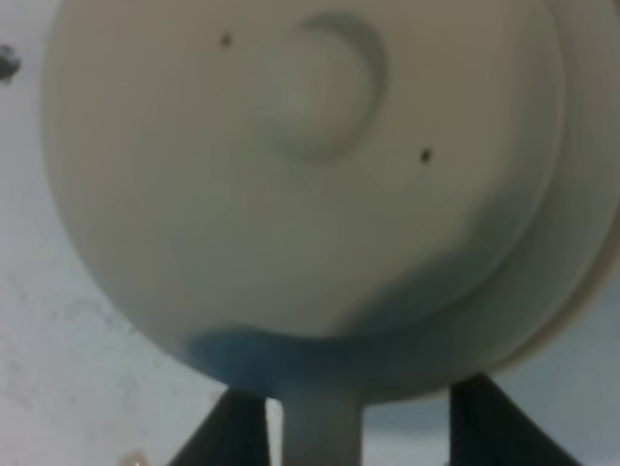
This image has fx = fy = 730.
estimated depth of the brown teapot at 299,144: 4.7 in
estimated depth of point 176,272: 4.6 in
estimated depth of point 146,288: 4.7 in
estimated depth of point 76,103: 4.8 in
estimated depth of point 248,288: 4.5 in
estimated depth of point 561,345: 6.0 in
